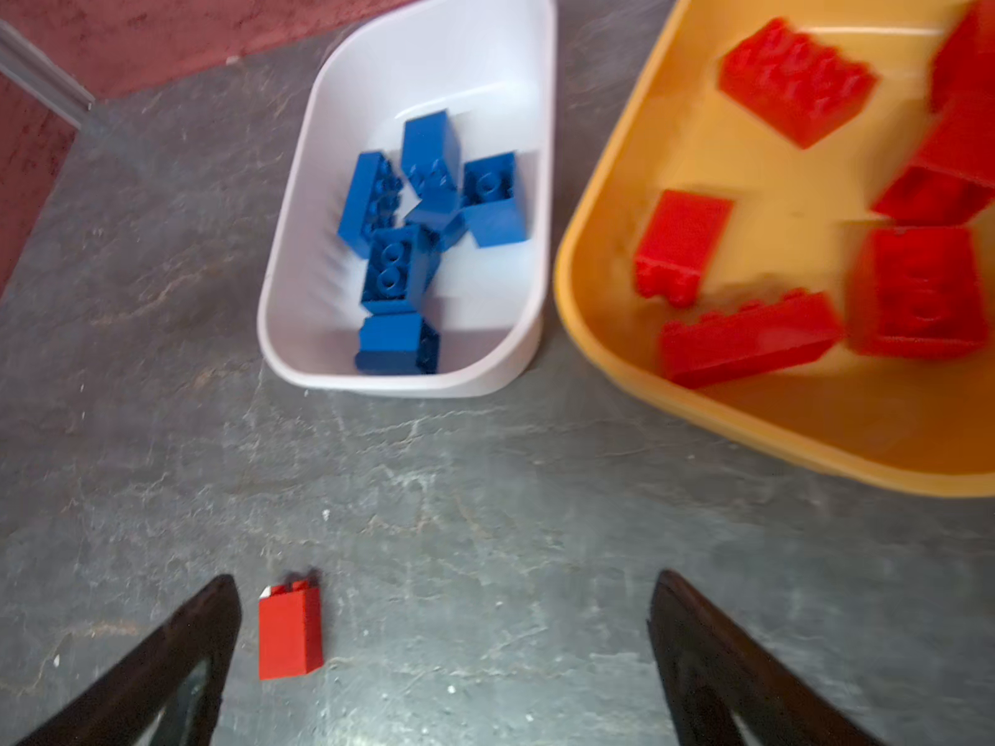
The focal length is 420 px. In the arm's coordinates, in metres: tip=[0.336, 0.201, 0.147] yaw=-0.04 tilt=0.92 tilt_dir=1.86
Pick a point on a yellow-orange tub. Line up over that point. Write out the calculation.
Yellow-orange tub: pixel (928, 428)
Spot straight below the gripper: (541, 569)
Error right in the picture ≈ 0.157 m
Error up in the picture ≈ 0.048 m
Picture right, in the arm's axes = (cos(yaw), sin(yaw)) = (cos(-0.04), sin(-0.04)) = (0.999, -0.040)
Picture up, in the arm's axes = (-sin(yaw), cos(yaw)) = (0.040, 0.999)
Move = error right × picture right + error up × picture up = 0.157 × (0.999, -0.040) + 0.048 × (0.040, 0.999) = (0.159, 0.042) m
New position = tip + move = (0.336, 0.201) + (0.159, 0.042) = (0.495, 0.243) m
Length of the move = √(0.159² + 0.042²) = 0.164 m
Already lined up (within 0.02 m)? 0.164 ≥ 0.02, so no
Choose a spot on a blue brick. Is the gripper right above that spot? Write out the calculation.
Blue brick: pixel (373, 198)
Spot straight below the gripper: (541, 569)
Error right in the picture ≈ -0.085 m
Error up in the picture ≈ 0.217 m
Picture right, in the arm's axes = (cos(yaw), sin(yaw)) = (cos(-0.04), sin(-0.04)) = (0.999, -0.040)
Picture up, in the arm's axes = (-sin(yaw), cos(yaw)) = (0.040, 0.999)
Move = error right × picture right + error up × picture up = -0.085 × (0.999, -0.040) + 0.217 × (0.040, 0.999) = (-0.076, 0.220) m
New position = tip + move = (0.336, 0.201) + (-0.076, 0.220) = (0.260, 0.421) m
Length of the move = √((-0.076)² + 0.220²) = 0.233 m
Lined up (within 0.02 m)? 0.233 ≥ 0.02, so no
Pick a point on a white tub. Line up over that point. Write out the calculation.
White tub: pixel (464, 58)
Spot straight below the gripper: (541, 569)
Error right in the picture ≈ -0.015 m
Error up in the picture ≈ 0.309 m
Picture right, in the arm's axes = (cos(yaw), sin(yaw)) = (cos(-0.04), sin(-0.04)) = (0.999, -0.040)
Picture up, in the arm's axes = (-sin(yaw), cos(yaw)) = (0.040, 0.999)
Move = error right × picture right + error up × picture up = -0.015 × (0.999, -0.040) + 0.309 × (0.040, 0.999) = (-0.003, 0.309) m
New position = tip + move = (0.336, 0.201) + (-0.003, 0.309) = (0.333, 0.510) m
Length of the move = √((-0.003)² + 0.309²) = 0.309 m
Already lined up (within 0.02 m)? 0.309 ≥ 0.02, so no
